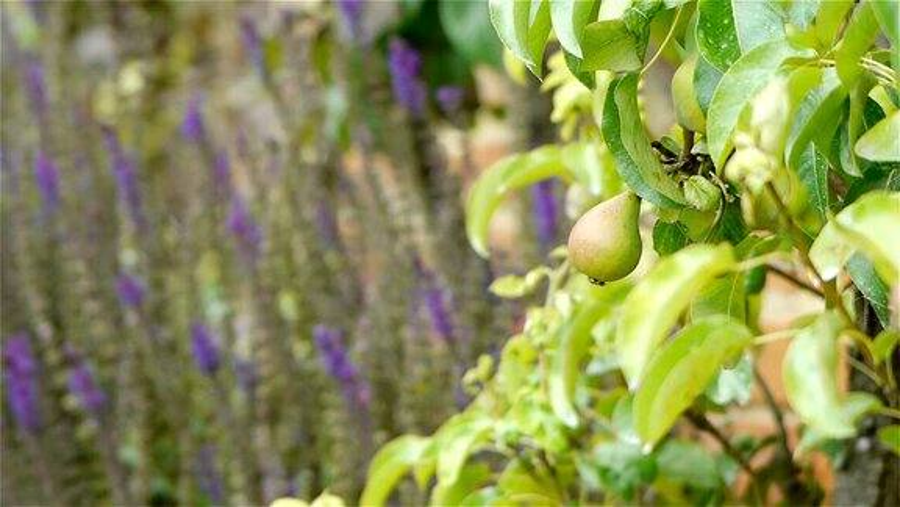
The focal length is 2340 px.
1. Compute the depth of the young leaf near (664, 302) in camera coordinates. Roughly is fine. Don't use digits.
One hundred twenty-three centimetres.
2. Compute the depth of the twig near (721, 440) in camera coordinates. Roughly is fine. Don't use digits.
One hundred seventy-eight centimetres.
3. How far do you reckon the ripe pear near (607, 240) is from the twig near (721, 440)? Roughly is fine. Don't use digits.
Forty-nine centimetres.
